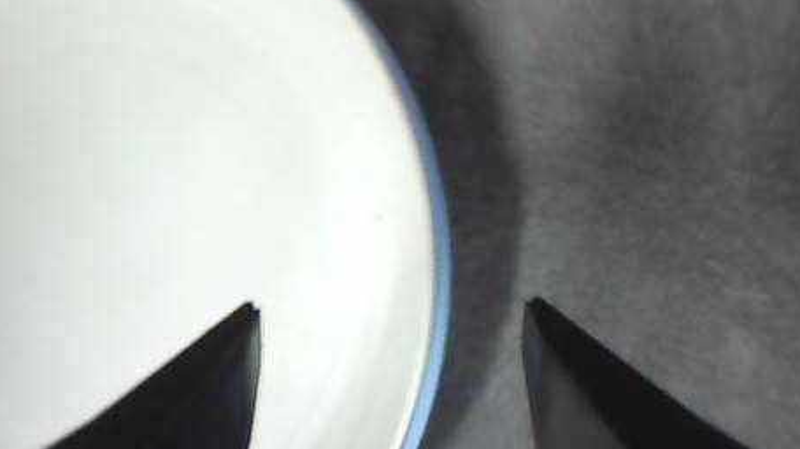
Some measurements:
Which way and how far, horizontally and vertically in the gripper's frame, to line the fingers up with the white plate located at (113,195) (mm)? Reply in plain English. Aligning the claw with the white plate located at (113,195) in gripper coordinates takes 79 millimeters to the left and 26 millimeters down.
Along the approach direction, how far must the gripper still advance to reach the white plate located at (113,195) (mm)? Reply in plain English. The approach-axis offset between the TCP and the white plate located at (113,195) is 102 millimeters.
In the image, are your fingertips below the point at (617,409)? No.
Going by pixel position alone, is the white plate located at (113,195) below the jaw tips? No.
